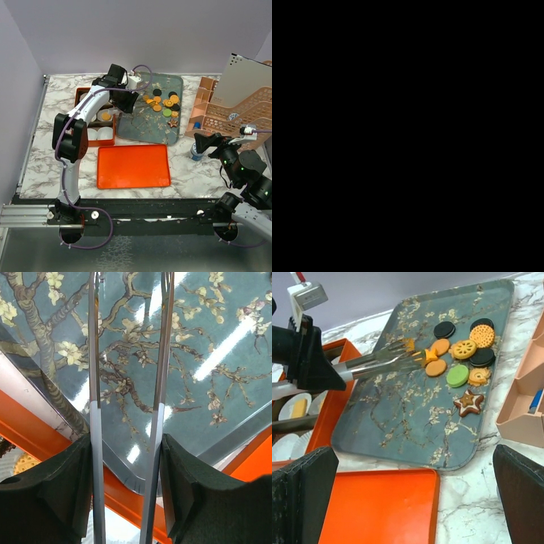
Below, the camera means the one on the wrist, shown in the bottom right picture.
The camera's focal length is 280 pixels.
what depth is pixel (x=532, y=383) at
around 400 mm

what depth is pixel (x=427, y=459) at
around 451 mm

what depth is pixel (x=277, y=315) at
around 881 mm

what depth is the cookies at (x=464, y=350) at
around 514 mm

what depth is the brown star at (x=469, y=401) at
around 455 mm

